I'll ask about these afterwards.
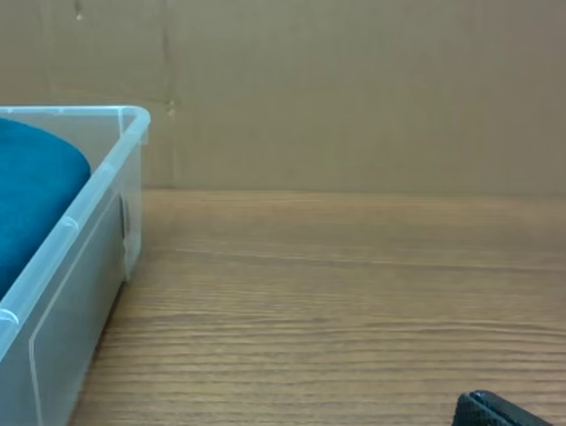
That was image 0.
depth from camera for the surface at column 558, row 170 It's about 0.645 m away.
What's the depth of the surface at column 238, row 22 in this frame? The camera is 0.563 m from the surface at column 238, row 22.
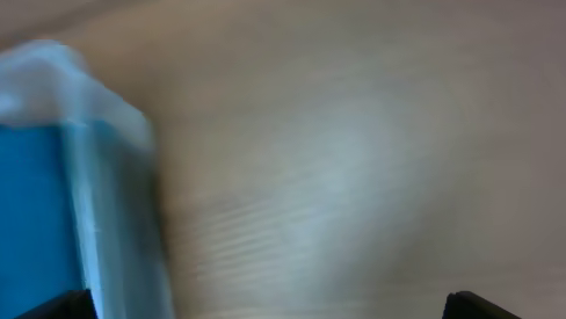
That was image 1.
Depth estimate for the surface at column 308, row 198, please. 0.372 m from the camera.
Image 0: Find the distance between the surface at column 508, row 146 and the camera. The surface at column 508, row 146 sits about 0.632 m away.
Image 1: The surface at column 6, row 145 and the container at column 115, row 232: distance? roughly 0.115 m
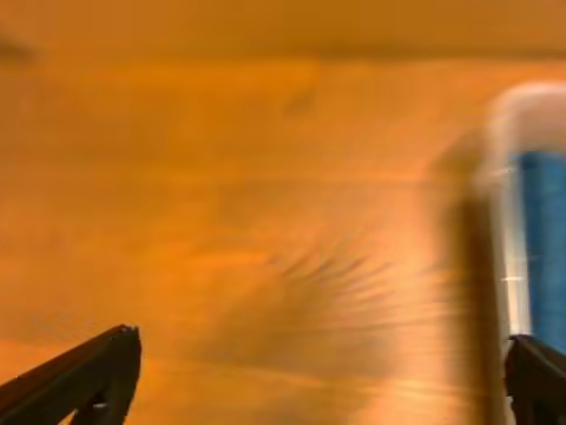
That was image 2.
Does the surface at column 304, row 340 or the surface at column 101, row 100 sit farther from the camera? That would be the surface at column 101, row 100.
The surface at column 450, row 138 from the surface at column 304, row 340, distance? roughly 0.282 m
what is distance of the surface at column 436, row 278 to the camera About 0.393 m from the camera.
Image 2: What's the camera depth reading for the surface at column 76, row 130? The depth is 0.541 m.
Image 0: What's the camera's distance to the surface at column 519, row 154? It's roughly 0.636 m from the lens.
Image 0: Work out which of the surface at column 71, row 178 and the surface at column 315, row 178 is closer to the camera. The surface at column 71, row 178 is the nearer one.
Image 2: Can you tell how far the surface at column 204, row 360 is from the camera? Roughly 0.421 m.
